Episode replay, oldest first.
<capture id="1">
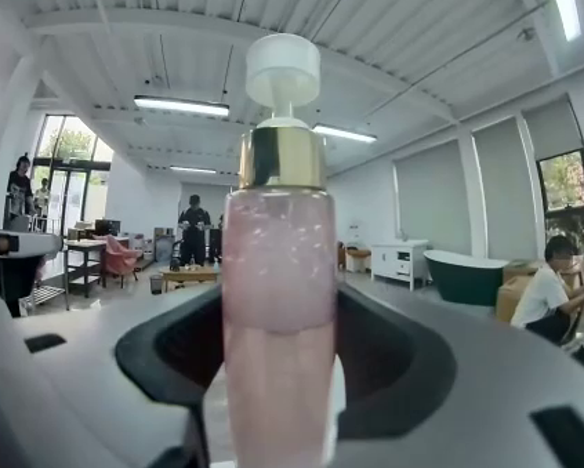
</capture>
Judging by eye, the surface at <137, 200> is 541 centimeters from the camera.
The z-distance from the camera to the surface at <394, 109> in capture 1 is 263 centimeters.
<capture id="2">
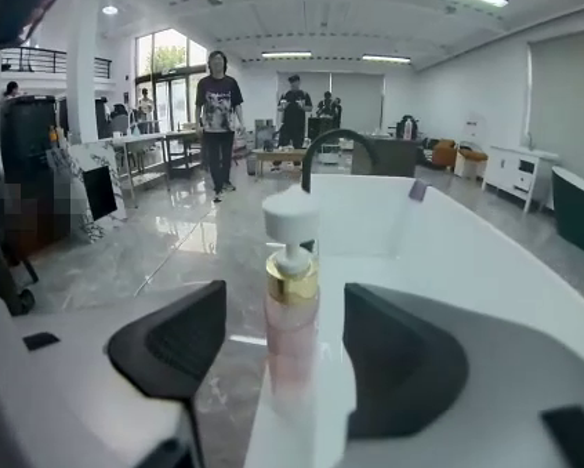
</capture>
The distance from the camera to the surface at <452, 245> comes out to 83 centimeters.
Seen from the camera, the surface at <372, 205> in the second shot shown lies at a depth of 123 centimeters.
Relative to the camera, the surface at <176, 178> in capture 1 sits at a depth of 581 centimeters.
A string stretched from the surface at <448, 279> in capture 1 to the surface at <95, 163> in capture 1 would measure 940 centimeters.
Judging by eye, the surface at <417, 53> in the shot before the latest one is 146 centimeters from the camera.
